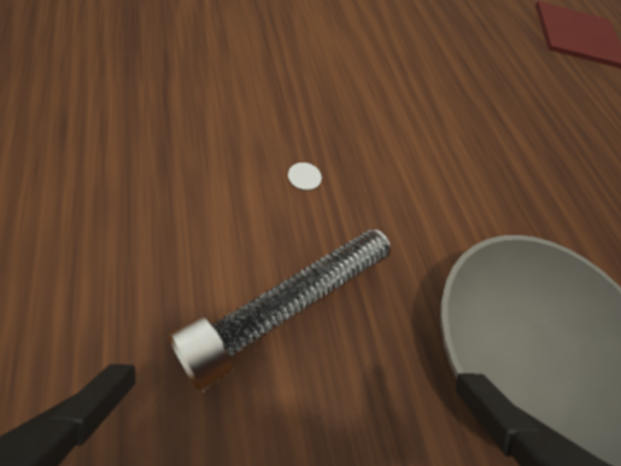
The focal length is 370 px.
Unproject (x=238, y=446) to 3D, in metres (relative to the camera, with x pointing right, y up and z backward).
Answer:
(-0.034, -0.099, -0.168)

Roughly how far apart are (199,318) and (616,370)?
0.730ft

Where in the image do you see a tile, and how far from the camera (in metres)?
(580, 35), 0.417 metres

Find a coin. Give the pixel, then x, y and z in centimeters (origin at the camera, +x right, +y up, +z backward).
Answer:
(304, 176), at (-0.5, 3.7, -25.5)

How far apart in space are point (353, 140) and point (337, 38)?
0.125m

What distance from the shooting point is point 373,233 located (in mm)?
214

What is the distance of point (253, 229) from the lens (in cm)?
22.9

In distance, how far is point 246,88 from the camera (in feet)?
0.960

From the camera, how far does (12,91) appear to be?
0.251m

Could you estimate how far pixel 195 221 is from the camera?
0.225m

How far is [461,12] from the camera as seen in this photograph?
1.343ft

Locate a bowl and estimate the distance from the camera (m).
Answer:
(560,345), 0.220 m

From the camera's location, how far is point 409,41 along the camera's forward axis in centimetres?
36.5

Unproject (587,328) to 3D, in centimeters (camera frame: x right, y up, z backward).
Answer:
(16.0, -5.6, -21.9)

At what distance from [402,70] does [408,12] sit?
0.316 feet

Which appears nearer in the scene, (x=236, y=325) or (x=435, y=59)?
(x=236, y=325)

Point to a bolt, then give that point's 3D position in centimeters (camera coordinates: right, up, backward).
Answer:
[271,309], at (-1.9, -3.8, -18.2)

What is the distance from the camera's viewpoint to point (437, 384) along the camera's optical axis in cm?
20.0

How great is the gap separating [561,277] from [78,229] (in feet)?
0.926
